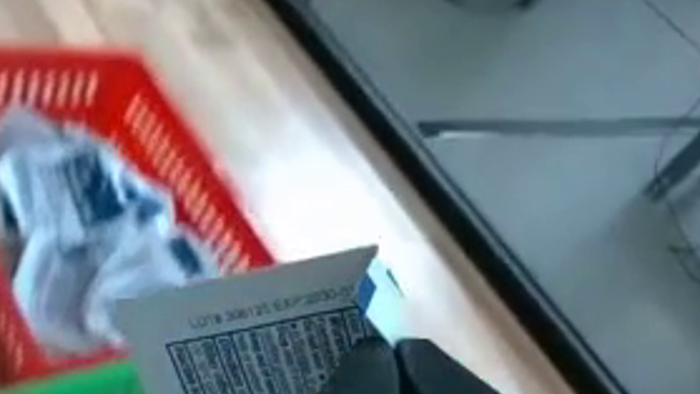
What distance is the surface at <43, 169> from the camera at, in m? Roughly is fine. 0.30 meters
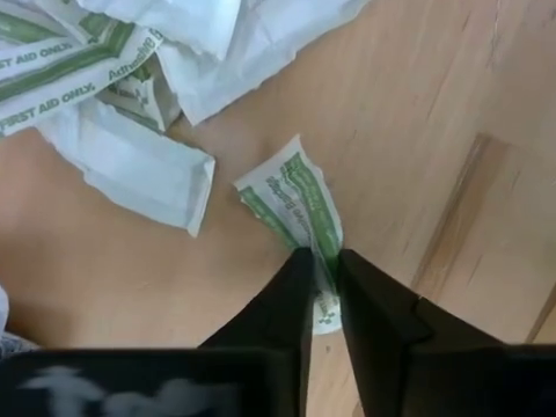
What distance is the surface at <46, 72> from the camera at, in m? Roughly is fine. 0.08 meters
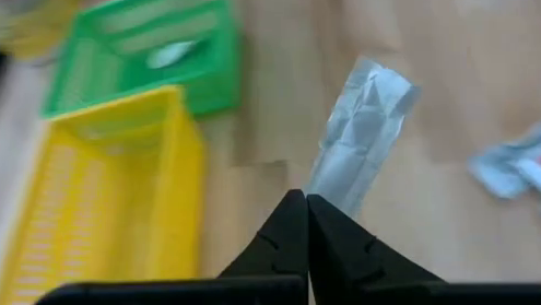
What distance is the surface at <385, 192> from the camera at, in m? Roughly is fine. 0.21 meters
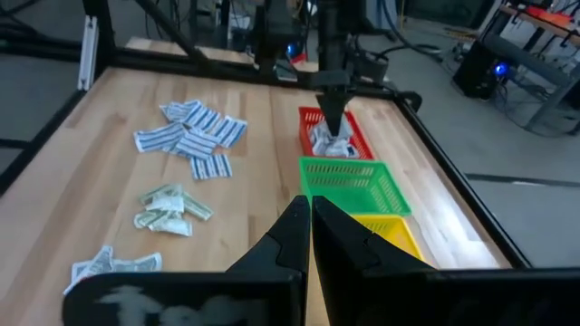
What distance is the surface at <210, 24> from the camera at, in m? Roughly is fine. 3.04 meters
